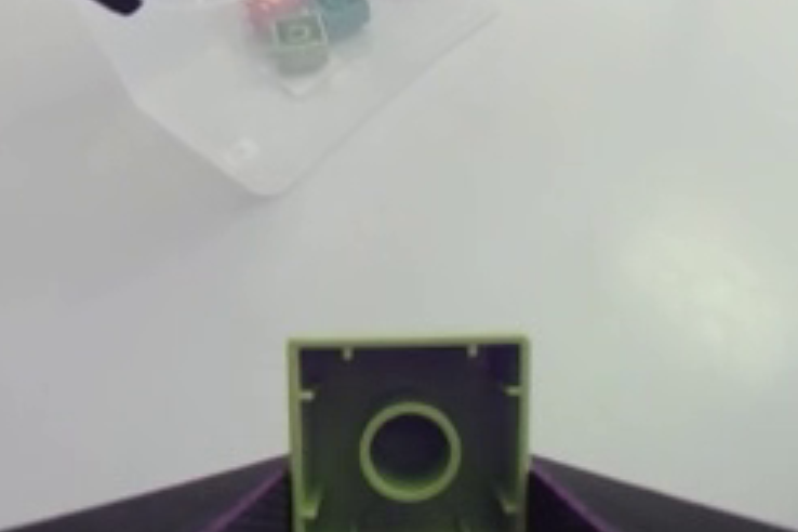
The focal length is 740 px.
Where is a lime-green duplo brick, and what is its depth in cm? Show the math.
Pixel: (407, 407)
Edge pixels: (290, 452), (527, 452)
Span in pixels = 527 - 290 = 237 px
Physical span ≈ 3.3 cm
Depth = focal length × physical span / span in pixels = 740 × 3.3 / 237 = 10.3 cm
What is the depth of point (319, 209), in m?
0.40
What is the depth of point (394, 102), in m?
0.44
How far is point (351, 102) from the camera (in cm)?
44.2
